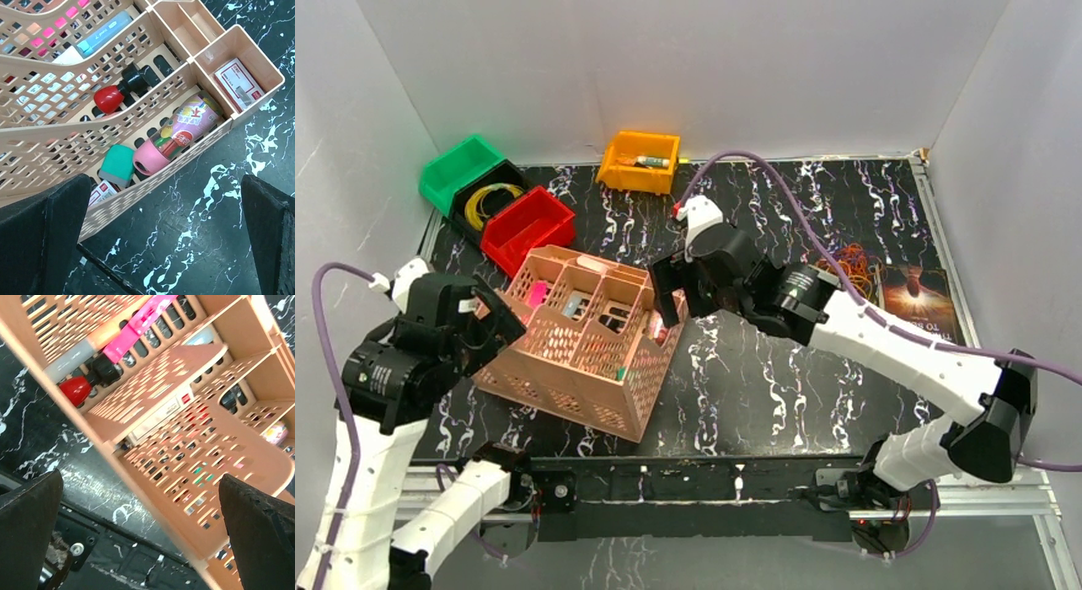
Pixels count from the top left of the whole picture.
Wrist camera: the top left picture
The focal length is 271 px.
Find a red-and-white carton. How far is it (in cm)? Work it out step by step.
Location: (237, 83)
Endpoints: (227, 92), (250, 75)
Span in pixels = sqrt((250 - 227)^2 + (92 - 75)^2) = 29 px
True span ≈ 3.9 cm
Distance = focal length * true span / span in pixels = 271 * 3.9 / 29 = 36.4 cm
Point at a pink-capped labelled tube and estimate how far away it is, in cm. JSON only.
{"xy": [175, 136], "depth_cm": 34.0}
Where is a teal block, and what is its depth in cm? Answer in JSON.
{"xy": [118, 164], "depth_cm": 37.1}
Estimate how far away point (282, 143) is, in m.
0.364
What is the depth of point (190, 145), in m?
0.361
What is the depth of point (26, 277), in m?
0.086
